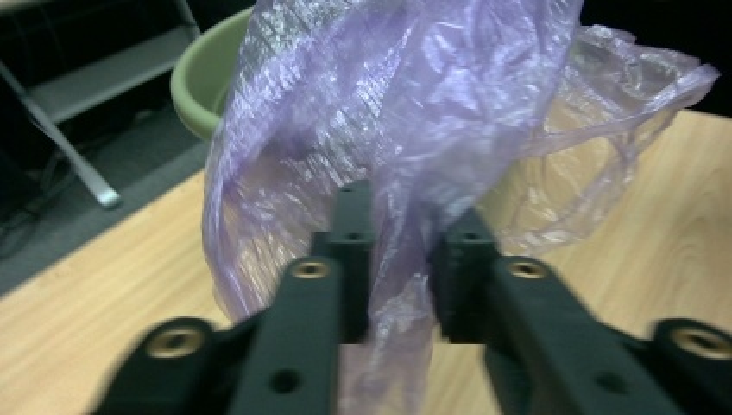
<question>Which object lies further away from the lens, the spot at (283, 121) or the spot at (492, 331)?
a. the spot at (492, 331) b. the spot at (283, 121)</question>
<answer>b. the spot at (283, 121)</answer>
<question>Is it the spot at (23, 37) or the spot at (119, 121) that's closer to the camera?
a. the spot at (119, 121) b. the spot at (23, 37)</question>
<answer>b. the spot at (23, 37)</answer>
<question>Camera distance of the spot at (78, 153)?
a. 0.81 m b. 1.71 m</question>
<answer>b. 1.71 m</answer>
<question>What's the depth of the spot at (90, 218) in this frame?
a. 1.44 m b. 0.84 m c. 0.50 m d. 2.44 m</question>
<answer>a. 1.44 m</answer>
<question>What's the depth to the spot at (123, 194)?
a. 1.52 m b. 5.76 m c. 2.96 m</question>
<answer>a. 1.52 m</answer>
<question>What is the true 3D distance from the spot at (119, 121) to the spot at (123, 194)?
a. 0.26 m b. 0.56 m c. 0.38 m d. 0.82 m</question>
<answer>b. 0.56 m</answer>
